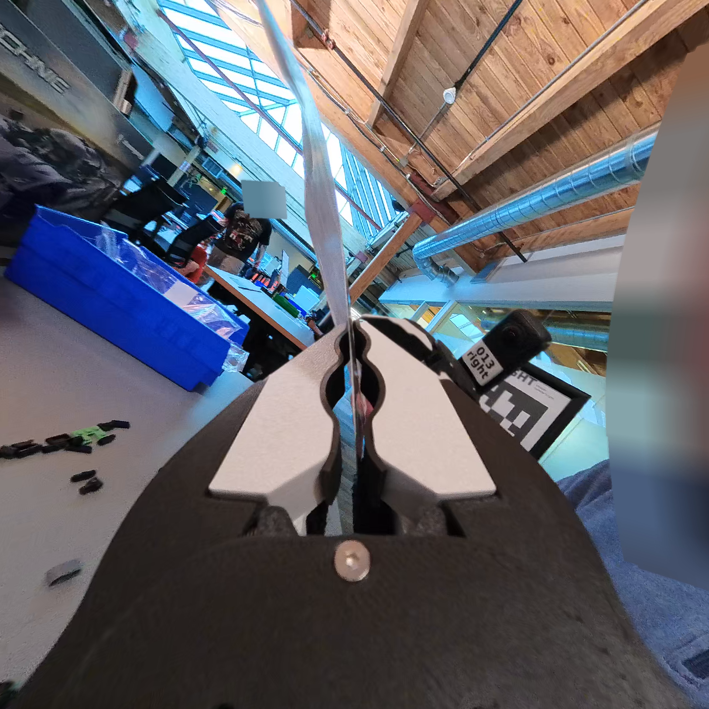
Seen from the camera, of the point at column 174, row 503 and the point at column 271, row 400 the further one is the point at column 271, row 400.
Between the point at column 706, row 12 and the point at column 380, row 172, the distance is 294.9 centimeters.
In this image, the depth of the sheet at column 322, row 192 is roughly 9.1 centimeters.
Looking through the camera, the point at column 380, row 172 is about 400.9 centimeters away.
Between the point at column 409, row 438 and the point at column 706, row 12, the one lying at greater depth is the point at column 706, row 12.
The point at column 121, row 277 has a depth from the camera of 39.4 centimeters.
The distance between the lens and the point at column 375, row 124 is 386.9 centimeters.
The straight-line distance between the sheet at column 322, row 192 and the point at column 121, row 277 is 43.0 centimeters.
